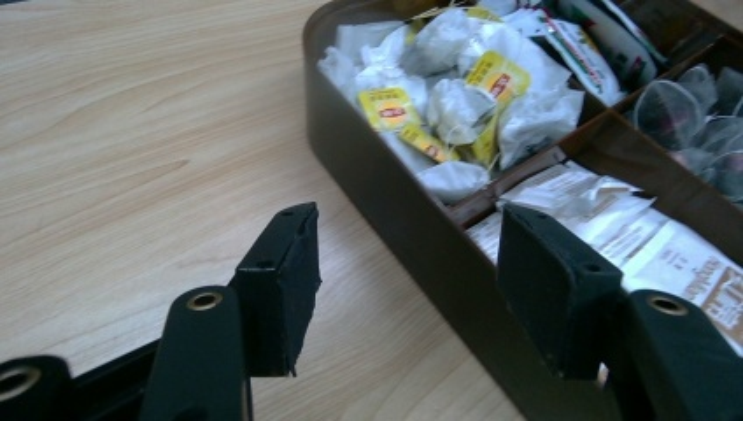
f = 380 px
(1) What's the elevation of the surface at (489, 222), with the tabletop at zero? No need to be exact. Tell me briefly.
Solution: It's 21 millimetres up.
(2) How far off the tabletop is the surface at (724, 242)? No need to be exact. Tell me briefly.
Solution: Its height is 36 millimetres.
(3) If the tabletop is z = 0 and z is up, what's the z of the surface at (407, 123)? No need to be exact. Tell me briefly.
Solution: It's 34 millimetres up.
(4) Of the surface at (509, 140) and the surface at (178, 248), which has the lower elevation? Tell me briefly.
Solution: The surface at (178, 248) is lower.
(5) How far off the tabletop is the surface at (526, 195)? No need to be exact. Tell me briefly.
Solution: Its height is 29 millimetres.
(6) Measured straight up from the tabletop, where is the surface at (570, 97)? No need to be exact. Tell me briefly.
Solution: It's 57 millimetres up.
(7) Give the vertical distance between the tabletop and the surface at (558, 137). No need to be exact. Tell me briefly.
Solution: It's 38 millimetres up.
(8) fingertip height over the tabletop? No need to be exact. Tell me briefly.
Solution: The tips are 78 millimetres up.
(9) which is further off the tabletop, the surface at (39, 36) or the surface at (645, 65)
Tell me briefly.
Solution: The surface at (645, 65) is higher.
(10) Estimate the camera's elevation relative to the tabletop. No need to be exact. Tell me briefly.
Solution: It's 177 millimetres up.
